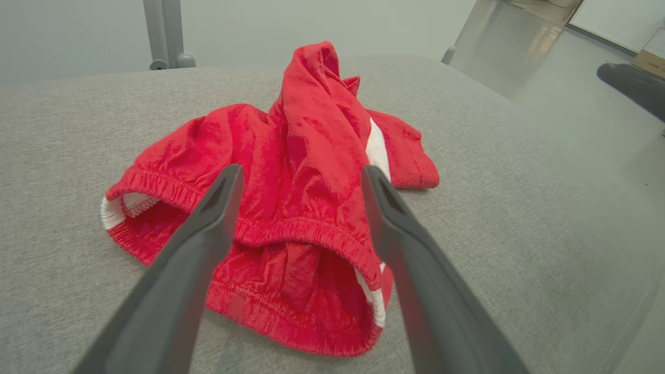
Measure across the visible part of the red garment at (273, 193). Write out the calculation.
Physical size ≈ 17.9 cm
Edges: (198, 118), (385, 305)
Size in the image = √((385 - 198)² + (305 - 118)²) = 264 px
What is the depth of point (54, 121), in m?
0.264
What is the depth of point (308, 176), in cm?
19.2
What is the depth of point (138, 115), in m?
0.288
